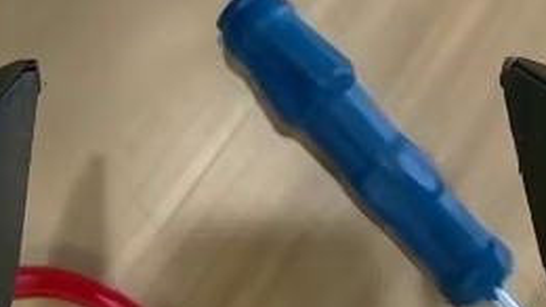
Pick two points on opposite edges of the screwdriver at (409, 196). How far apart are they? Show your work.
Real size ≈ 1.7 cm
Endpoints: (379, 223), (438, 172)
Size in pixels = sqrt((438 - 379)^2 + (223 - 172)^2) = 78 px
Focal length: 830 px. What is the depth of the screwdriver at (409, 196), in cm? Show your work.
Distance = focal length * real size / size in pixels = 830 * 1.7 / 78 = 18.1 cm
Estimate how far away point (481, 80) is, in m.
0.201
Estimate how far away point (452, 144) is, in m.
0.199
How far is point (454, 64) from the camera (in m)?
0.202
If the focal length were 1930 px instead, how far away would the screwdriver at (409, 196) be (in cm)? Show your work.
Distance = focal length * real size / size in pixels = 1930 * 1.7 / 78 = 42.1 cm
